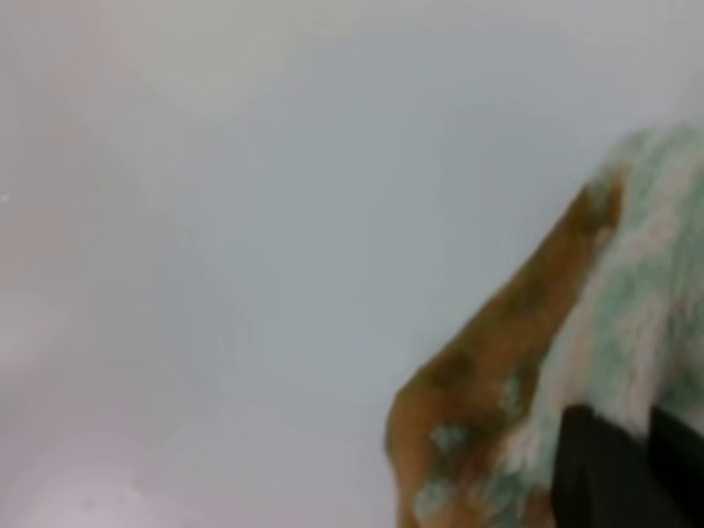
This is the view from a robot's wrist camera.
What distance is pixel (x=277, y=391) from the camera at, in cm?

14.8 cm.

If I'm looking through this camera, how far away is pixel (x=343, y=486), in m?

0.143 m.

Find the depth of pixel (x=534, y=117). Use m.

0.147 m.

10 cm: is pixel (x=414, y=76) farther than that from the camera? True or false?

True.

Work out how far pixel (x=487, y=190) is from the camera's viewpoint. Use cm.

14.6 cm.

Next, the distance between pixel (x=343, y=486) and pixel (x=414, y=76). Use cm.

9.2 cm.

